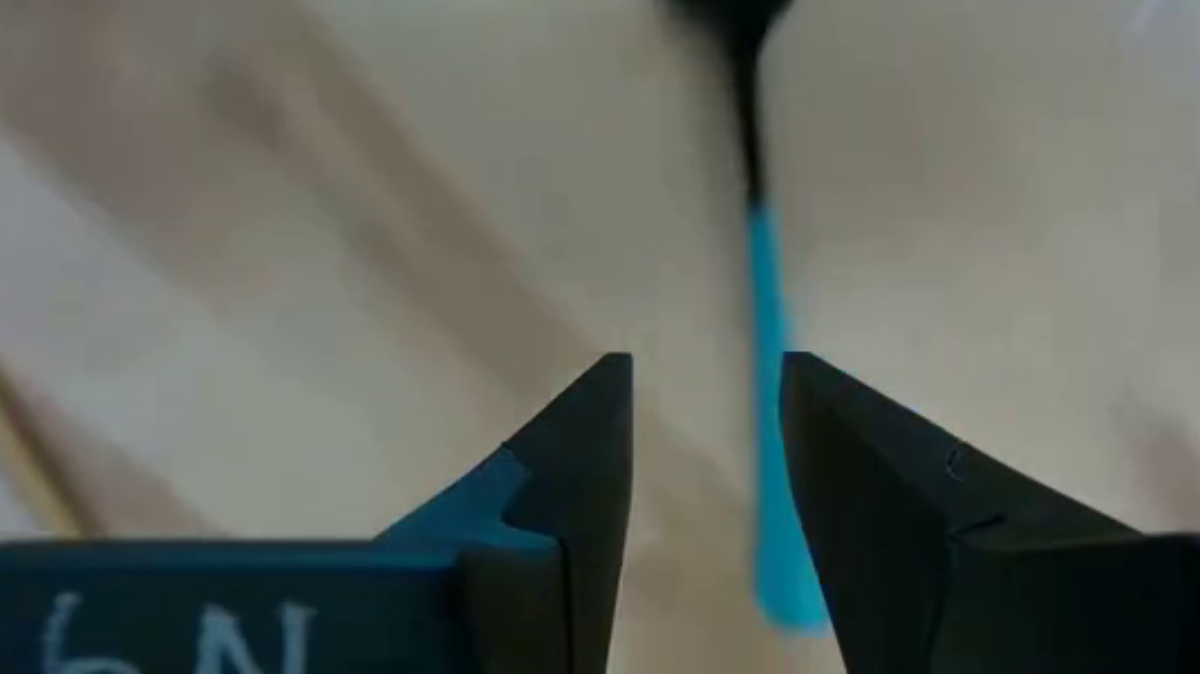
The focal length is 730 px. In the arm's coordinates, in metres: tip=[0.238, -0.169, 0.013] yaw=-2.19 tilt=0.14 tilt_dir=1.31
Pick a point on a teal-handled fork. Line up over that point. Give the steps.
Teal-handled fork: pixel (757, 225)
Where the gripper would land: (730, 334)
Offset right in the image ≈ 0.003 m
Offset up in the image ≈ 0.020 m
Image right, in the arm's axes = (cos(yaw), sin(yaw)) = (cos(-2.19), sin(-2.19)) = (-0.580, -0.814)
Image up, in the arm's axes = (-sin(yaw), cos(yaw)) = (0.814, -0.580)
Move = offset right × image right + offset up × image up = 0.003 × (-0.580, -0.814) + 0.020 × (0.814, -0.580) = (0.015, -0.014) m
Target = tip + move = (0.238, -0.169) + (0.015, -0.014) = (0.253, -0.183) m
Length of the move = √(0.015² + (-0.014)²) = 0.021 m
Lined up before moving (within 0.02 m)? 0.021 ≥ 0.02, so no
